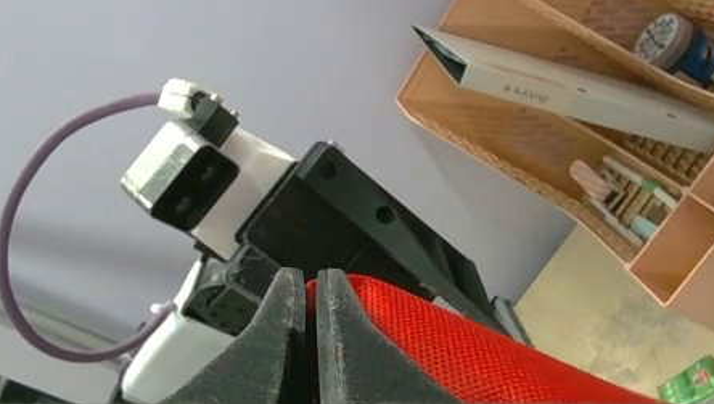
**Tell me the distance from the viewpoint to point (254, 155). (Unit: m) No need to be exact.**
About 0.34 m.

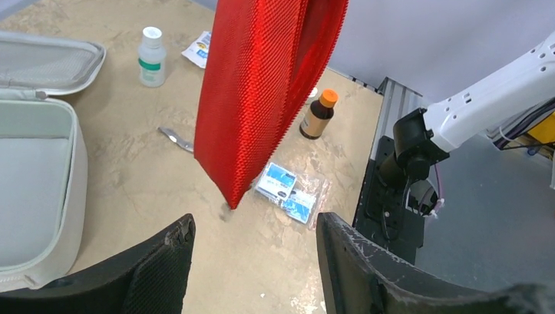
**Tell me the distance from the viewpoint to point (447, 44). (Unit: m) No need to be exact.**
About 0.69 m.

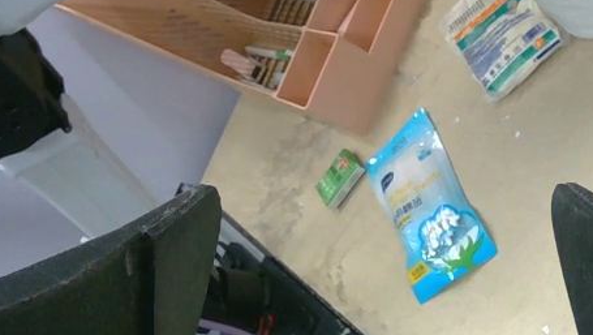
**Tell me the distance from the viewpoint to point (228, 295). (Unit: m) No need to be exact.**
About 0.62 m.

